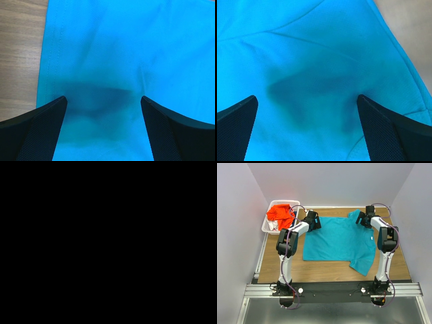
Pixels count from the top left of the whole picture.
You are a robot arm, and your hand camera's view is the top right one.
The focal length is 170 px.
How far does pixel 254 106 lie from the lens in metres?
0.140

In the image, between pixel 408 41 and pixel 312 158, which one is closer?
pixel 408 41

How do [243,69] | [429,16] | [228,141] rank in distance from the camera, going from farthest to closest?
[243,69]
[429,16]
[228,141]

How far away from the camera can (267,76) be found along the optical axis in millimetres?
158

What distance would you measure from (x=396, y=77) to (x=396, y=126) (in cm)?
7.1

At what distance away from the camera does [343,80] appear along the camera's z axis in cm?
15.0

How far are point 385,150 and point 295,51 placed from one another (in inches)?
3.93

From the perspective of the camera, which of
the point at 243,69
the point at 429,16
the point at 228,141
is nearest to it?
the point at 228,141

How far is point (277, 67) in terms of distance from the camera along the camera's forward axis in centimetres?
15.3

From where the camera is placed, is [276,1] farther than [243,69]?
No

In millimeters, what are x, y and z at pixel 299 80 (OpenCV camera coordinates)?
(-23, 0, 155)

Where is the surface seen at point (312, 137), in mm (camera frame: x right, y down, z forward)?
(-12, 56, 170)

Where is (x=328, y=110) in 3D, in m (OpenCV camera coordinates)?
(0.004, 0.028, 0.160)

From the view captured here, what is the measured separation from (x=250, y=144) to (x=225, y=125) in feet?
0.338

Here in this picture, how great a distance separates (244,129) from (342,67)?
0.294 ft

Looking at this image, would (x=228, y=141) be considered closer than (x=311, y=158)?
Yes

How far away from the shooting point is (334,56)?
14.5cm

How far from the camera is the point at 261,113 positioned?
17.0 cm

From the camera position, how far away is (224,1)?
0.141 m

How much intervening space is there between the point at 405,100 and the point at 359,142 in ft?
0.186

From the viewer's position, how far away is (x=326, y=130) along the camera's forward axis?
0.166 meters

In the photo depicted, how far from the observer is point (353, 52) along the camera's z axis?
5.63 inches

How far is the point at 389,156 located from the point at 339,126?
0.077m
